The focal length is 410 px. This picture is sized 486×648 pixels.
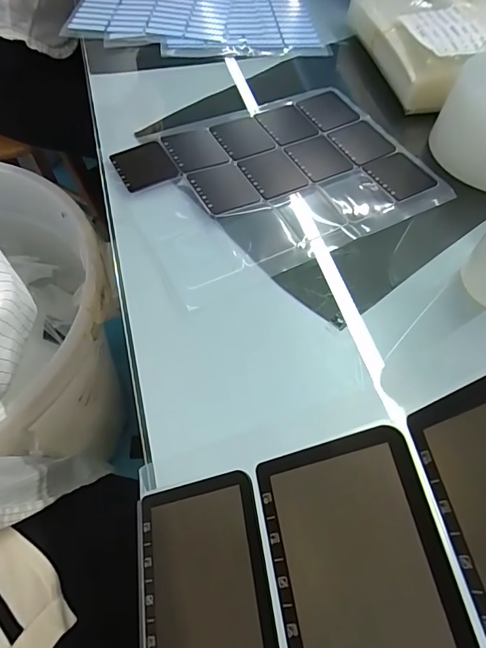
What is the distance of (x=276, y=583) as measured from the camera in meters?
0.12

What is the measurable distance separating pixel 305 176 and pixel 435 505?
0.34 m

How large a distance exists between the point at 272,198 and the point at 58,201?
0.42 m

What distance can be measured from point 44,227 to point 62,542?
0.51 metres

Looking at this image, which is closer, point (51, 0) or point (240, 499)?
point (240, 499)

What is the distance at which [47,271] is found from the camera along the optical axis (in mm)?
729

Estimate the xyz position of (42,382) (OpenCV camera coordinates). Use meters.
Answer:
(-0.235, 0.069, 0.483)

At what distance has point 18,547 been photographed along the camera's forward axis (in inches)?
12.70

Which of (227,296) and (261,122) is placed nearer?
(227,296)

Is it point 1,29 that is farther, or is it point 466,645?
point 1,29

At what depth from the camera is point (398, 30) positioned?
44.2 centimetres

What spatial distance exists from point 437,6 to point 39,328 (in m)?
0.72

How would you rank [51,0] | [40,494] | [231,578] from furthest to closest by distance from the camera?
1. [51,0]
2. [40,494]
3. [231,578]

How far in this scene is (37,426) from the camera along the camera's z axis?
490mm

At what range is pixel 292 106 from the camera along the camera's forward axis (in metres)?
0.44

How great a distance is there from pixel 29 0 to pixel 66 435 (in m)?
0.74

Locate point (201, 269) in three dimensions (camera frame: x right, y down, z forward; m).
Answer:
(-0.032, -0.043, 0.324)

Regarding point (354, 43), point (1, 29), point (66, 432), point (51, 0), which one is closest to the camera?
point (354, 43)

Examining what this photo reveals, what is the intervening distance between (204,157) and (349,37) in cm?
30.9

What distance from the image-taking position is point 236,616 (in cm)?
12.5

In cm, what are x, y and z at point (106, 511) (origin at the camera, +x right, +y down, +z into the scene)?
(-13.8, 19.0, 41.9)

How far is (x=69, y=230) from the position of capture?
0.66 metres

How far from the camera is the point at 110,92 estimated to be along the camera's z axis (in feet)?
2.57
